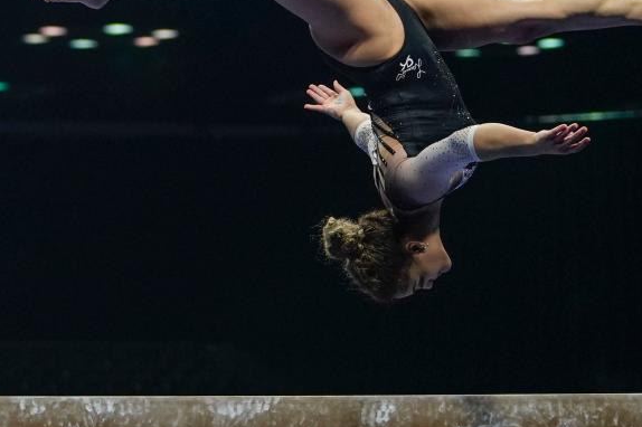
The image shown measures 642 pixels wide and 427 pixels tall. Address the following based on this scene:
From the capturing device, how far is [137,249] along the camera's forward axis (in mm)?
31252

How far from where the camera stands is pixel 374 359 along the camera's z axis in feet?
99.8

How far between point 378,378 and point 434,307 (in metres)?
1.03

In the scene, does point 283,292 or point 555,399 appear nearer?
point 555,399

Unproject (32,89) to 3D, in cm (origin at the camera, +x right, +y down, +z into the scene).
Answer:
(-311, -133, 2867)

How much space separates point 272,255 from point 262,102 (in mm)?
2776

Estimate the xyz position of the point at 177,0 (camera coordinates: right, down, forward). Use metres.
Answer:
(-1.24, -1.83, 22.81)

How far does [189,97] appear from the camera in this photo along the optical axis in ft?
95.3

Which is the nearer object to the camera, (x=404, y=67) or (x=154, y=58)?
(x=404, y=67)

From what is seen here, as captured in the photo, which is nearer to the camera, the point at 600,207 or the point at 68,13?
the point at 68,13

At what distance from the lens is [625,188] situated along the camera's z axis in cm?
2927

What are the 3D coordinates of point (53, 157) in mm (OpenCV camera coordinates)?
(-3124, -659, 30965)

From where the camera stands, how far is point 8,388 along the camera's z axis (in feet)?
95.8

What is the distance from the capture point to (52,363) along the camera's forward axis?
1166 inches

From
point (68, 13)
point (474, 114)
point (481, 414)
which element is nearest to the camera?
point (481, 414)

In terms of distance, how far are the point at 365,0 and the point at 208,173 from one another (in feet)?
77.8

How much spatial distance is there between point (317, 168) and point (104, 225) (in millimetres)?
2619

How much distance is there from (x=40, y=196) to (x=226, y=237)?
2.30 metres

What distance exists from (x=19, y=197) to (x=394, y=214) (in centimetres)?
2291

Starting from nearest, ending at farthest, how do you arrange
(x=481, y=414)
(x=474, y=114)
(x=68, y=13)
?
(x=481, y=414) → (x=68, y=13) → (x=474, y=114)

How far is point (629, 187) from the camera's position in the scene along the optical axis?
29237 millimetres

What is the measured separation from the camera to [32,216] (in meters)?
30.7

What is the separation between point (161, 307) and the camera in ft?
102
